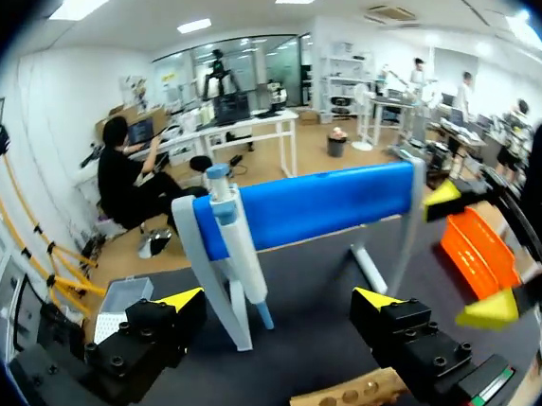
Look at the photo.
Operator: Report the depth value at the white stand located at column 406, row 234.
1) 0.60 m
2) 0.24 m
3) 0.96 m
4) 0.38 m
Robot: 2
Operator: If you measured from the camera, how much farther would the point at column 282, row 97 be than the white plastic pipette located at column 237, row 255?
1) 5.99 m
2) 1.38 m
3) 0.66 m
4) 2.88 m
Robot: 2
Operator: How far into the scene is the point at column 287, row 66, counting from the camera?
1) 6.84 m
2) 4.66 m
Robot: 2
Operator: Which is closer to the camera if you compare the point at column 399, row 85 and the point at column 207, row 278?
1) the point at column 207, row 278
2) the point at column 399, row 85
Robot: 1
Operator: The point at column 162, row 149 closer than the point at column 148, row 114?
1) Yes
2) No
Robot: 1
